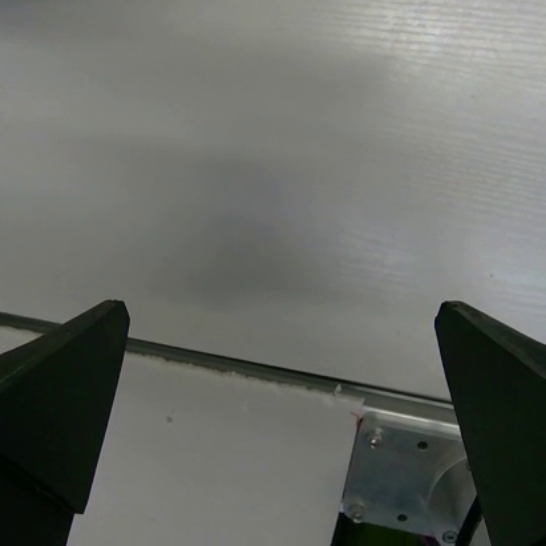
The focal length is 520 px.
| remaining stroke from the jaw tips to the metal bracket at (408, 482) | 0.8 centimetres |
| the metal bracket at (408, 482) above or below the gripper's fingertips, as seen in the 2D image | below |
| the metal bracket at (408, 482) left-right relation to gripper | right |
